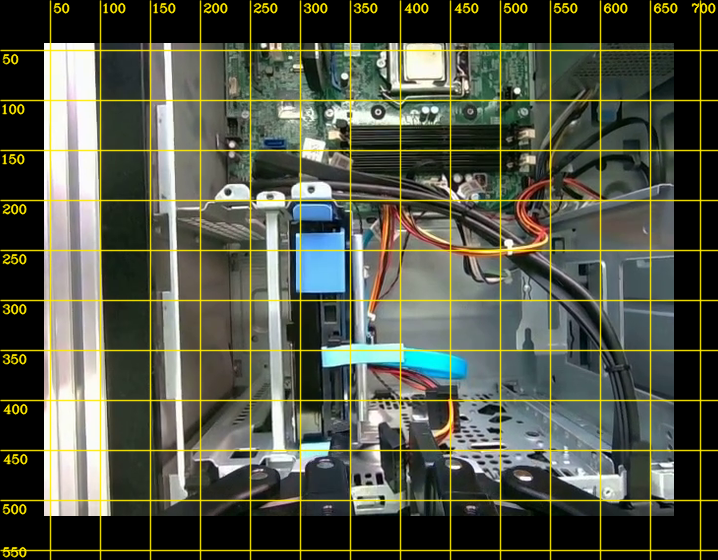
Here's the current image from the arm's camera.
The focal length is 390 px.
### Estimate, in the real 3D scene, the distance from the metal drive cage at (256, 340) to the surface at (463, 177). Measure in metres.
0.213

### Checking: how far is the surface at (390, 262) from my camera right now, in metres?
0.329

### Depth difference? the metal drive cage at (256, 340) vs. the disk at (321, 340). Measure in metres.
0.147

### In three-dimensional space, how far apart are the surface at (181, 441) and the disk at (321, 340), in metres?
0.070

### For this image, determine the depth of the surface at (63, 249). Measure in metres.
0.152

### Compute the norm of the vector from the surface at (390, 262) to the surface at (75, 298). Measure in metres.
0.226

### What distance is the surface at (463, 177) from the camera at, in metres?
0.307

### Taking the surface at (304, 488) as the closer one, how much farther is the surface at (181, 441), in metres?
0.058

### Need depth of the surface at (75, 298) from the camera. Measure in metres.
0.153

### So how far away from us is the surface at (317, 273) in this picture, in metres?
0.169

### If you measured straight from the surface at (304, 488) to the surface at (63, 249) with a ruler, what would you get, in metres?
0.134

